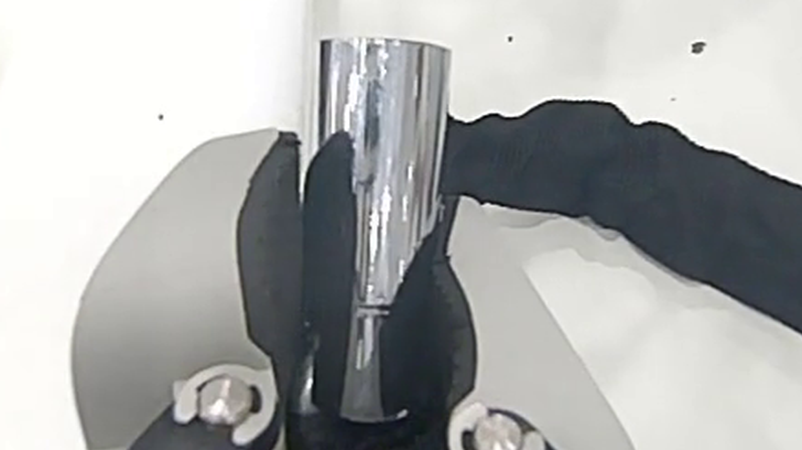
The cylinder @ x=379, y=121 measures 2 cm across.
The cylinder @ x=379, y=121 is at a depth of 12 cm.
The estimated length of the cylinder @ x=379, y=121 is 5 cm.
